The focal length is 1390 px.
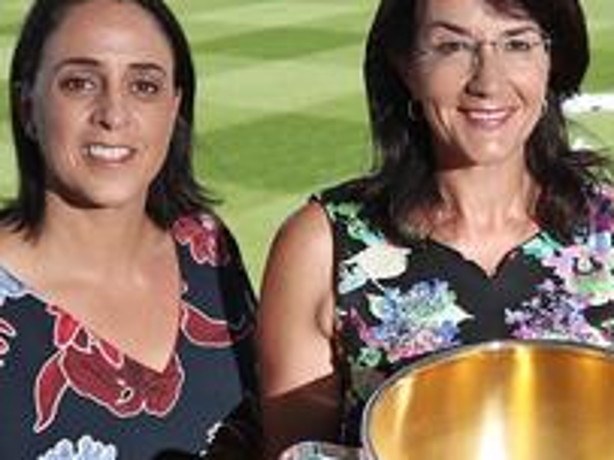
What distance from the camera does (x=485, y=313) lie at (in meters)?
2.12

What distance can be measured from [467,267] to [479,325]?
0.10m

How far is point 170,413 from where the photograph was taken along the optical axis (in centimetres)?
208

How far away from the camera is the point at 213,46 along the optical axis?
23440 millimetres

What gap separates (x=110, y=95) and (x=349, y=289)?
462 millimetres

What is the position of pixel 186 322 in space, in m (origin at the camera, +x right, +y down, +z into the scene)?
(-0.18, 0.14, 2.16)

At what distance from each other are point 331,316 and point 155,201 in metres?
0.37

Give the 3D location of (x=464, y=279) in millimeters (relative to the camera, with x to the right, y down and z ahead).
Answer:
(244, 77, 2138)

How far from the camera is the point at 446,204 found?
7.26ft

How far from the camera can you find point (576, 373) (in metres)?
1.64

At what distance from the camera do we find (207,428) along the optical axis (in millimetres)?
2099

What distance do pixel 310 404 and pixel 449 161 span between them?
1.47 feet

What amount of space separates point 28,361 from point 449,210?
68 cm

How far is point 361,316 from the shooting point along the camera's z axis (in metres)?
2.11

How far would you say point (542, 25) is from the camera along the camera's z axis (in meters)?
2.10

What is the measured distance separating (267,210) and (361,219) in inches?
467

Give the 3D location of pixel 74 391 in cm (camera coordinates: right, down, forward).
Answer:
(-32, 23, 201)

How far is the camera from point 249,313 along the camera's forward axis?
226 cm
